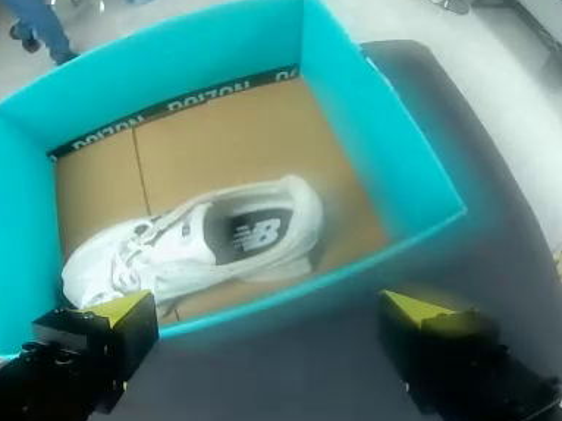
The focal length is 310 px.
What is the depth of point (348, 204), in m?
0.36
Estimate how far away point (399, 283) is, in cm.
32.4
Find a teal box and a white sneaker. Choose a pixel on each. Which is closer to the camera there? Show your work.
Teal box: at (203, 49), depth ≈ 33.1 cm
White sneaker: at (248, 232), depth ≈ 29.4 cm
Depths: 29.4 < 33.1
Closer to the camera: white sneaker
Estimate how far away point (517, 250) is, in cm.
32.9
